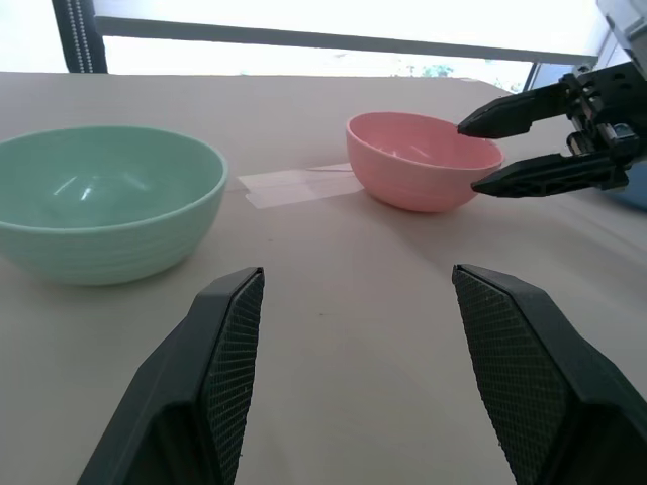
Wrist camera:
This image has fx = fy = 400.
Q: Pick the nearer of point (43, 236) and point (596, 229).
A: Point (43, 236)
Q: Estimate how far from the lens point (27, 172) is. Report lengths in m. Roughly is fine.
A: 0.25 metres
Q: Can you measure point (596, 229) to point (43, 236) (m)? Roughly is fine.
A: 0.42 metres
Q: What depth does the camera see point (438, 202) at (m)? Roughly is fine.
A: 0.32 metres
Q: what depth is point (298, 212) at
Report lengths in m. Roughly is fine.
A: 0.33 metres
Q: Let me know the depth of point (520, 347). Report lengths in m. Roughly is fine.
A: 0.07 metres
Q: Along the viewing direction, how far away is point (436, 260) (m)? Roughly is fine.
A: 0.29 metres
Q: Straight-line distance, point (298, 212) to point (27, 172) (m)? Roughly is fine.
A: 0.19 metres
